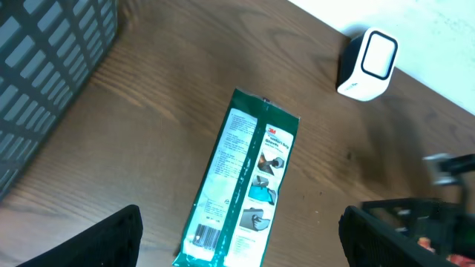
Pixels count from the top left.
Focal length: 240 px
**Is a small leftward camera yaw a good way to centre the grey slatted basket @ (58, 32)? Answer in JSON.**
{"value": "yes"}

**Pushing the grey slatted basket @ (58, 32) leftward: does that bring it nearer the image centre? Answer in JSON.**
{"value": "no"}

